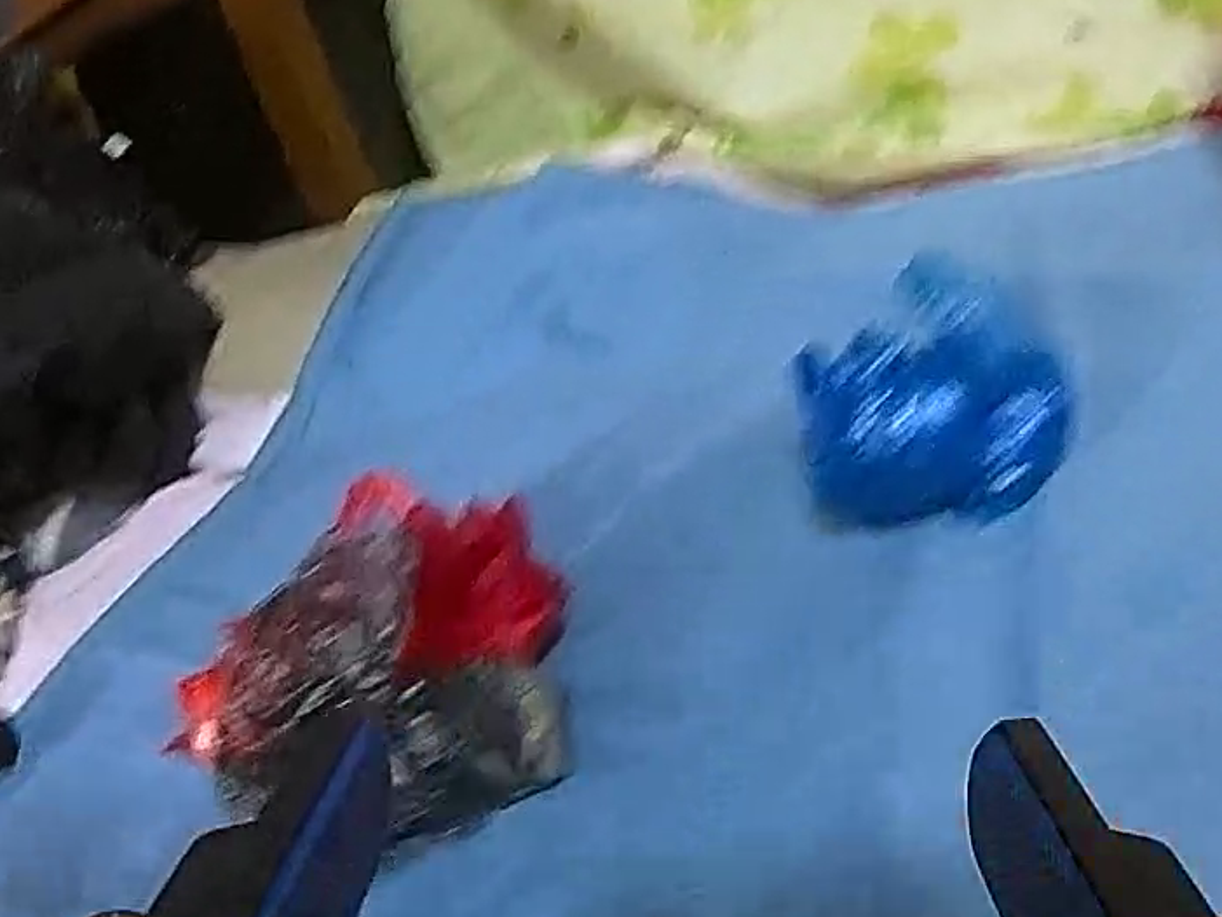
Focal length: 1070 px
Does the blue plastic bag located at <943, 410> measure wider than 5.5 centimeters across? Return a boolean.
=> True
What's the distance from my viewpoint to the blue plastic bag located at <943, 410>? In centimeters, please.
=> ~35.6 centimeters
